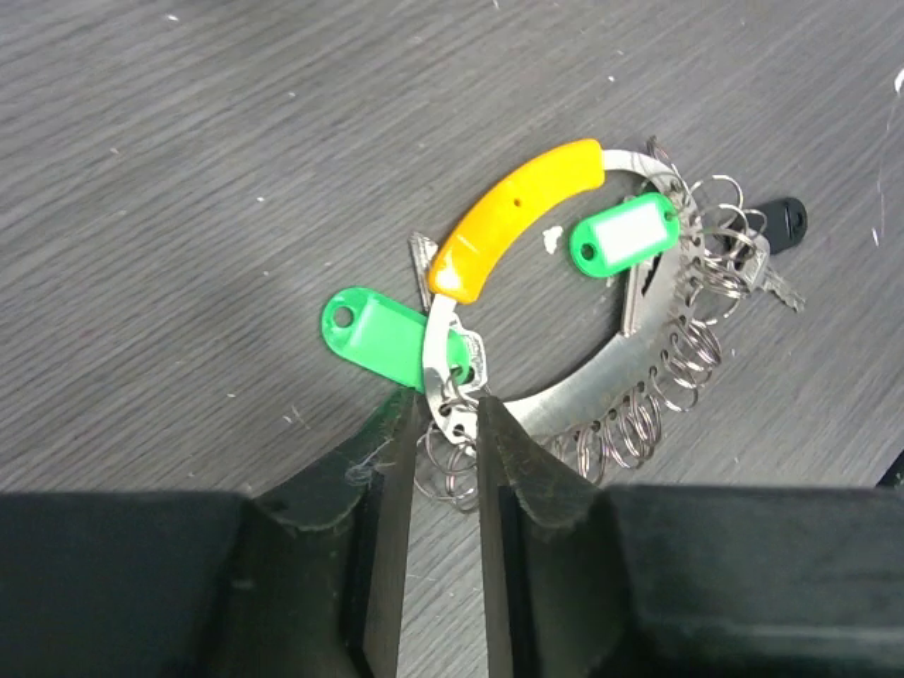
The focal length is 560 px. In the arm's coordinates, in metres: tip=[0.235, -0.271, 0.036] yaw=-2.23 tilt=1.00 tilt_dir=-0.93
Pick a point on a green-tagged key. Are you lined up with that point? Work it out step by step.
Green-tagged key: at (616, 239)
Going straight down, the gripper lands at: (417, 400)
Offset right in the picture ≈ 0.071 m
Offset up in the picture ≈ 0.057 m
Picture right, in the arm's axes = (cos(yaw), sin(yaw)) = (cos(-2.23), sin(-2.23)) = (-0.612, -0.790)
Picture up, in the arm's axes = (-sin(yaw), cos(yaw)) = (0.790, -0.612)
Move = offset right × picture right + offset up × picture up = 0.071 × (-0.612, -0.790) + 0.057 × (0.790, -0.612) = (0.002, -0.091) m
New position = tip + move = (0.235, -0.271) + (0.002, -0.091) = (0.237, -0.362) m
Distance to move = √(0.002² + (-0.091)²) = 0.091 m
Lined up (within 0.02 m)? 0.091 ≥ 0.02, so no
